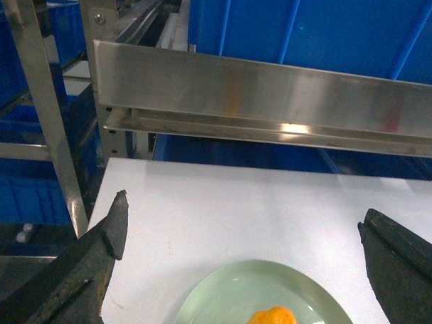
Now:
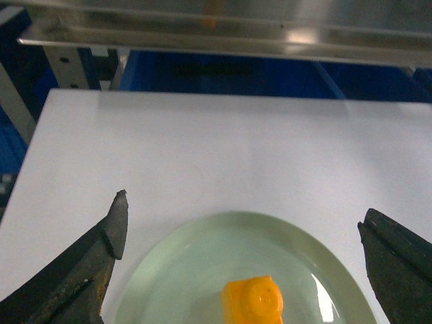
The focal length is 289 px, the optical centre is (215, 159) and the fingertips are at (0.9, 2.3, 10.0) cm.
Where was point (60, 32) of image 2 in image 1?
[132, 122]
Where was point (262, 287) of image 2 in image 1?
[282, 313]
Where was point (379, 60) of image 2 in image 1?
[363, 149]
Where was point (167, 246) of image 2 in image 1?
[206, 285]
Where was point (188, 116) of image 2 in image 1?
[216, 183]
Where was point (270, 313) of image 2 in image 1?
out of view
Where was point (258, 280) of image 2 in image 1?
[278, 308]
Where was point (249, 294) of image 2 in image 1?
[272, 318]
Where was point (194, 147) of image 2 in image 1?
[221, 208]
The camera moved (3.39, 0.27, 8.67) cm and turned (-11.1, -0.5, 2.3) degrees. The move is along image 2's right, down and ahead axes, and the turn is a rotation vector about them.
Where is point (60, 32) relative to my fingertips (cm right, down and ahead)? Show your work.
Match in image 1: (132, 122)
Lens distortion: small
With the camera's turn undone = (132, 122) rotated by (11.1, 0.5, -2.3) degrees = (129, 67)
Disparity in x = 129 - 60 = 69 px
Pixels from centre = 129 - 215 = -86 px
Depth = (focal length * move right - pixels from centre * move ahead) / disparity = (289 * 3.39 - (-86) * 8.67) / 69 = (979.71 - (-745.62)) / 69 = 1725.33 / 69 = 25.0 cm
Right of the camera ≈ -13.5 cm
Down from the camera ≈ -11.2 cm
Offset = (right, down, depth) - fingertips = (-13.5, -11.2, 25.0) - (0.9, 2.3, 10.0) = (-14.4, -13.5, 15.0) cm
Would the fingertips close on that exact spot? no
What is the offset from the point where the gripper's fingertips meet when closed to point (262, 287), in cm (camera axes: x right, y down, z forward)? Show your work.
Match in image 1: (282, 313)
Lens distortion: small
With the camera's turn undone = (282, 313) rotated by (11.1, 0.5, -2.3) degrees = (284, 245)
Disparity in y = 245 - 287 = -42 px
Pixels from centre = 245 - 159 = 86 px
Depth = (focal length * move down - pixels from centre * move ahead) / disparity = (289 * 0.27 - 86 * 8.67) / (-42) = (78.03 - 745.62) / (-42) = -667.59 / (-42) = 15.9 cm
Right of the camera = (x - centre x) * depth / focal length = (262 - 215) * 15.9 / 289 = 2.6 cm
Down from the camera = (y - centre y) * depth / focal length = (287 - 159) * 15.9 / 289 = 7.0 cm
Offset = (right, down, depth) - fingertips = (2.6, 7.0, 15.9) - (0.9, 2.3, 10.0) = (1.7, 4.7, 5.9) cm
Would the fingertips close on that exact spot? no
